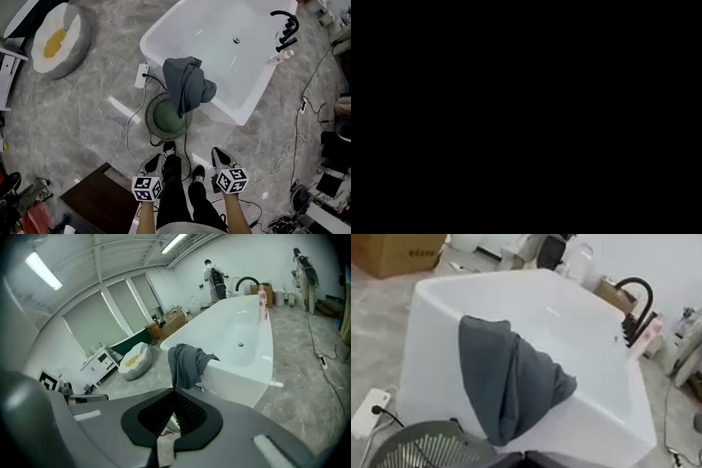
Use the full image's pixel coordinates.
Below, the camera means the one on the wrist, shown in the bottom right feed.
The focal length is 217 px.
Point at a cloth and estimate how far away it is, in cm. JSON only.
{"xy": [505, 375], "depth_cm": 40.0}
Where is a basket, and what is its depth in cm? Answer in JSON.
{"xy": [422, 448], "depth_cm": 57.7}
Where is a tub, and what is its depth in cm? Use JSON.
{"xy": [592, 401], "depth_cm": 44.0}
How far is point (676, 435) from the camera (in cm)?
165.3
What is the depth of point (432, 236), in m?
1.85
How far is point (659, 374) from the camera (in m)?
2.69
